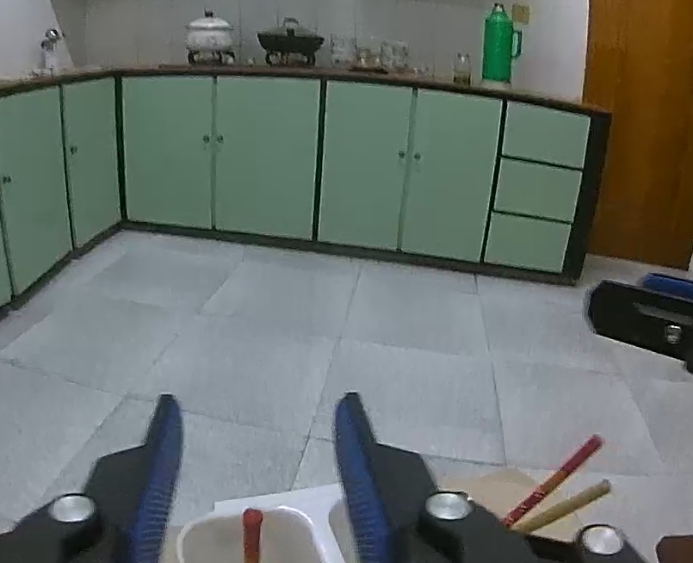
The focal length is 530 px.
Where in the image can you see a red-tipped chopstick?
(251, 556)

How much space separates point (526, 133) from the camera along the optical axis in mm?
1961

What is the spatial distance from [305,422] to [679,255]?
245.3 cm

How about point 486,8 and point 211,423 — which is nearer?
point 211,423

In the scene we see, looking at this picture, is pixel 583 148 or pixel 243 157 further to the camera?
pixel 243 157

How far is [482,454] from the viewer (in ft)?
4.05

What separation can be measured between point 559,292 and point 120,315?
1745 millimetres

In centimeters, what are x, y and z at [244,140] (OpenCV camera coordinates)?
(-42.0, -59.2, 213.3)

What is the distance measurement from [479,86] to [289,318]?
114.5 centimetres

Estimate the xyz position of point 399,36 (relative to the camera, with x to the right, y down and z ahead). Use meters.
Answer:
(0.286, -1.163, 2.341)

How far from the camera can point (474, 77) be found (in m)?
2.13

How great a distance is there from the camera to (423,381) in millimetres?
1495

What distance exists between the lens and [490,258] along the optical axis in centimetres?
220.2

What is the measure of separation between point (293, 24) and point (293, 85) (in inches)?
14.71

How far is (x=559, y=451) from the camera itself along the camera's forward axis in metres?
1.25

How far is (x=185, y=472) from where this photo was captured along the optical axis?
1072 mm

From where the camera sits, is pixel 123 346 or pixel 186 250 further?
pixel 186 250

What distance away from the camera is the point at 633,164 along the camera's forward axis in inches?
95.93
